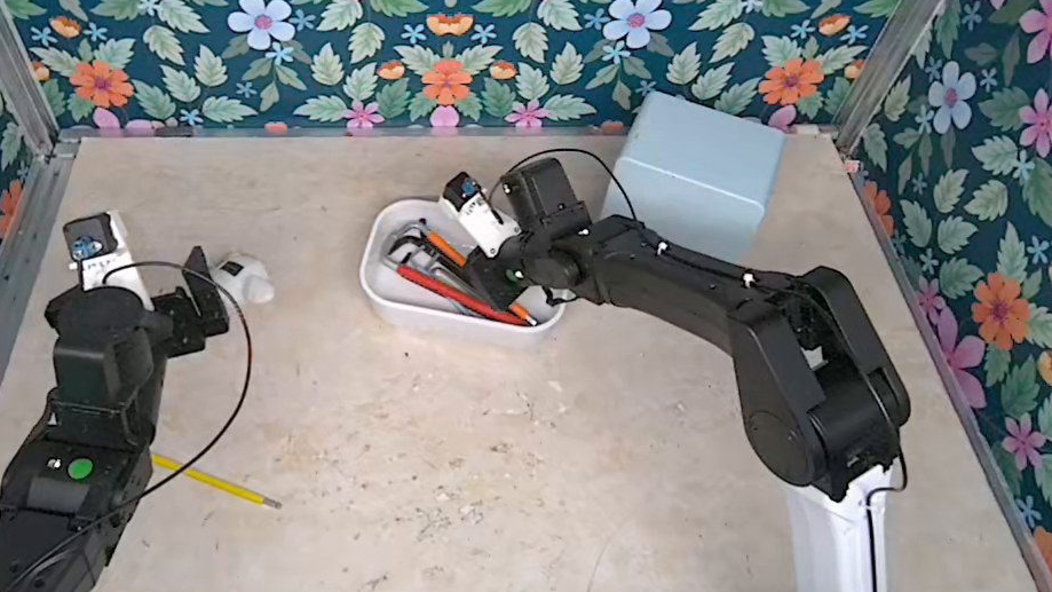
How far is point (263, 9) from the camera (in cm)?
110.9
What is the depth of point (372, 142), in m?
1.233
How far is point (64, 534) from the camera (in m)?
0.520
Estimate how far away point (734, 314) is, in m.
0.592
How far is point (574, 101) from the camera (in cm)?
122.6
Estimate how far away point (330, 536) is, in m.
0.870
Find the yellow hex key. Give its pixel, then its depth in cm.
(166, 464), 91.3 cm
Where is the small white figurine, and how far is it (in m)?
(244, 274), 1.028 m
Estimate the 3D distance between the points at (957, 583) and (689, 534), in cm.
26.0
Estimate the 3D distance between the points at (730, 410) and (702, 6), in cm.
52.3
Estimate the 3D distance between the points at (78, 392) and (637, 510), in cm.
60.2
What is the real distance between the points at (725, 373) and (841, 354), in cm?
40.1
